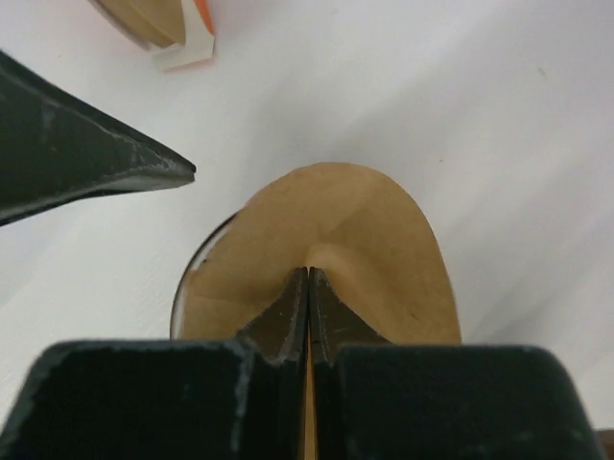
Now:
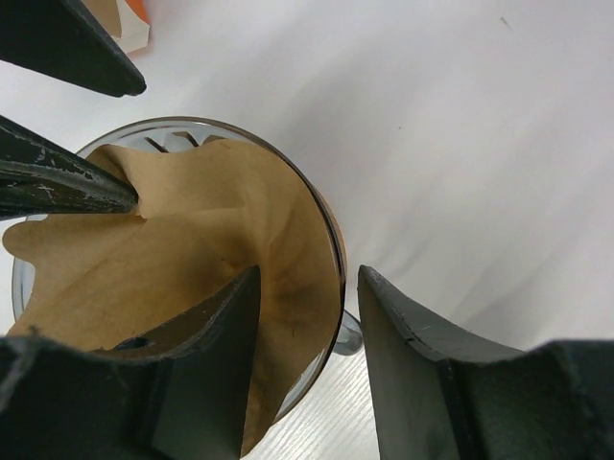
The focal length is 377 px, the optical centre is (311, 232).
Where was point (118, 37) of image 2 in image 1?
[182, 46]
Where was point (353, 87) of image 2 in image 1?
[402, 118]
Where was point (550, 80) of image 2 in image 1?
[574, 129]
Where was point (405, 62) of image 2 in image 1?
[451, 100]
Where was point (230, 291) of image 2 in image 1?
on the gripper
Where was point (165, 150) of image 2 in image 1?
moved
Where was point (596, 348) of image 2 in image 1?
on the gripper
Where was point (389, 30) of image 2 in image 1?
[439, 68]
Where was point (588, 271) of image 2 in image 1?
[589, 300]
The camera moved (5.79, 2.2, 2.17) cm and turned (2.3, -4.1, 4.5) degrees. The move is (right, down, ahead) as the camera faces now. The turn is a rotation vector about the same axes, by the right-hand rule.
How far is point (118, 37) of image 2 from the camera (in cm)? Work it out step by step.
Same point in image 1: (182, 46)
Lens distortion: small
Corrected for the turn = (182, 46) rotated by (-2.3, 4.1, -4.5) degrees = (201, 78)
Parallax in x = 201 - 118 = 83 px
Pixels from centre = 201 - 311 = -110 px
Depth = (focal length * move right - pixels from centre * move ahead) / parallax = (377 * 5.79 - (-110) * 2.17) / 83 = (2182.83 - (-238.7)) / 83 = 2421.53 / 83 = 29.2 cm
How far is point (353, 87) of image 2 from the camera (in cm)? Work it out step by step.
Same point in image 1: (402, 118)
Lens distortion: small
Corrected for the turn = (402, 118) rotated by (-2.3, 4.1, -4.5) degrees = (421, 124)
Parallax in x = 421 - 353 = 68 px
Pixels from centre = 421 - 311 = 110 px
Depth = (focal length * move right - pixels from centre * move ahead) / parallax = (377 * 5.79 - 110 * 2.17) / 68 = (2182.83 - 238.7) / 68 = 1944.13 / 68 = 28.6 cm
